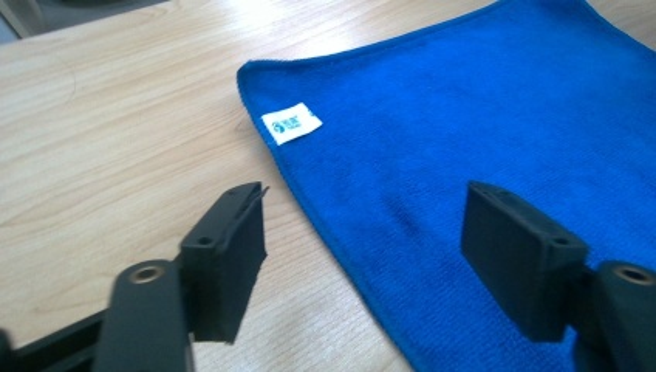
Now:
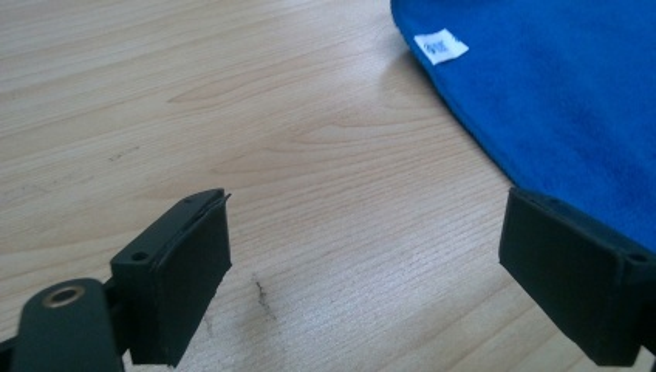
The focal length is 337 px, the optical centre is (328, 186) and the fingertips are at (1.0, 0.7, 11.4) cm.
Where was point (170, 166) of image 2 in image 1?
out of view
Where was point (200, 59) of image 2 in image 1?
[47, 169]
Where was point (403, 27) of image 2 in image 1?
[251, 105]
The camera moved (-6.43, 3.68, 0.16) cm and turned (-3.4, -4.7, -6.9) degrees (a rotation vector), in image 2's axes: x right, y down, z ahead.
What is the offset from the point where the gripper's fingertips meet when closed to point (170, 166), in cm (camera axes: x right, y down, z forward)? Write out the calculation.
In image 1: out of view, so can't triangulate
Depth by eye ≈ 15.7 cm
Right of the camera = (x - centre x) × depth / focal length = (170 - 328) × 15.7 / 337 = -7.4 cm
Down from the camera = (y - centre y) × depth / focal length = (166 - 186) × 15.7 / 337 = -0.9 cm
Offset = (right, down, depth) - fingertips = (-7.4, -0.9, 15.7) - (1.0, 0.7, 11.4) = (-8.4, -1.6, 4.3) cm
Would closing now pinch that exact spot? no
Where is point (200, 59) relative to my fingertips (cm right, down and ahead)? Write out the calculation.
In image 1: (47, 169)
Lens distortion: small
Without the rotation = (47, 169) rotated by (3.4, 4.7, 6.9) degrees = (94, 120)
Shift in x = 94 - 200 = -106 px
Pixels from centre = 94 - 328 = -234 px
Depth = (focal length × move right - pixels from centre × move ahead) / shift = (337 × (-6.43) - (-234) × 0.16) / (-106) = (-2166.91 - (-37.44)) / (-106) = -2129.47 / (-106) = 20.1 cm
Right of the camera = (x - centre x) × depth / focal length = (200 - 328) × 20.1 / 337 = -7.6 cm
Down from the camera = (y - centre y) × depth / focal length = (59 - 186) × 20.1 / 337 = -7.6 cm
Offset = (right, down, depth) - fingertips = (-7.6, -7.6, 20.1) - (1.0, 0.7, 11.4) = (-8.6, -8.3, 8.7) cm
Would closing now pinch that exact spot? no
